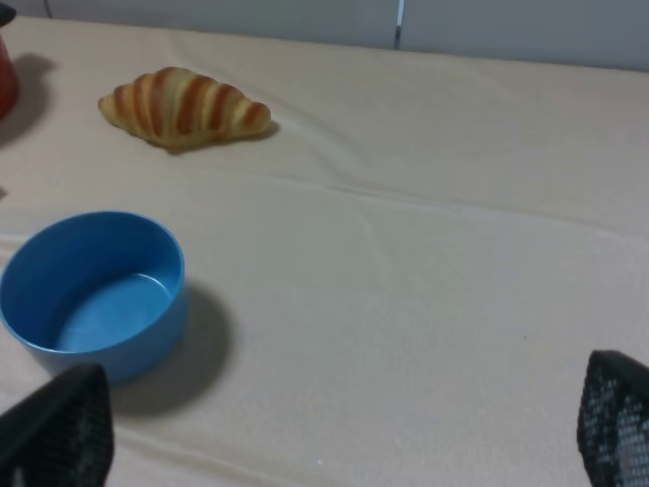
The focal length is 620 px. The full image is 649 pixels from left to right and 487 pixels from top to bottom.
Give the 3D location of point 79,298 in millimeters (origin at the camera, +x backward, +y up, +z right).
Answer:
(-447, -39, -177)

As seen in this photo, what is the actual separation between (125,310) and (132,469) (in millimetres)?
114

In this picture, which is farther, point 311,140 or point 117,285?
point 311,140

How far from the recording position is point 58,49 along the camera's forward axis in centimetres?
65.8

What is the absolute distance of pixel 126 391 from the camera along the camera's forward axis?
0.406m

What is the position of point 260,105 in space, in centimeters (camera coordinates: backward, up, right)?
(-56.7, 12.7, -6.1)

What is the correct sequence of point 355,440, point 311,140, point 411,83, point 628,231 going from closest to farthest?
point 355,440 → point 628,231 → point 311,140 → point 411,83

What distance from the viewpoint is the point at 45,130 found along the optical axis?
1.880ft

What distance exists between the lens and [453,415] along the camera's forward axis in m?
0.401

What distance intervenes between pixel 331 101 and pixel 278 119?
58 millimetres

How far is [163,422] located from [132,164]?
0.814 ft

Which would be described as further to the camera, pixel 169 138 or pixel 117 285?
pixel 169 138

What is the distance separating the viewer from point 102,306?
1.457ft

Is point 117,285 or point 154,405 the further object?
point 117,285

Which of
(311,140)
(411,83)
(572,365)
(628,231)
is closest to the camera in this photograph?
(572,365)

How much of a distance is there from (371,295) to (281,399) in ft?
0.345

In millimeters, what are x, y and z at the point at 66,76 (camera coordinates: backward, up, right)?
(-627, 168, -262)

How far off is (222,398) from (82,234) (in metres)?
0.149

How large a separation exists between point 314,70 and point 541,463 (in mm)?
435

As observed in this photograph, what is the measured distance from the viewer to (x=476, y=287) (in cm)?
46.9

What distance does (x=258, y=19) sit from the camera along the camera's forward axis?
0.685 m

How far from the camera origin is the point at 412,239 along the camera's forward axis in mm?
499

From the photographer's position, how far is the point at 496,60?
2.187ft
